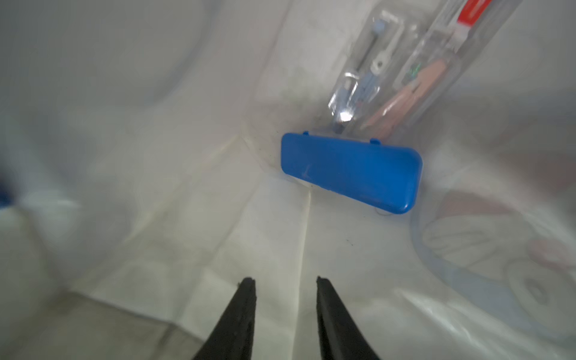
The surface at (x=242, y=299) appears at a camera distance of eight centimetres.
Seen from the camera, the surface at (x=500, y=99) lies further off than the surface at (x=327, y=340) by about seven centimetres.
Comparing how far the surface at (x=455, y=182) and the surface at (x=236, y=307) are from the camera, the nearer is the surface at (x=236, y=307).
From the viewpoint of this photo, the surface at (x=435, y=100) is eighteen centimetres away.
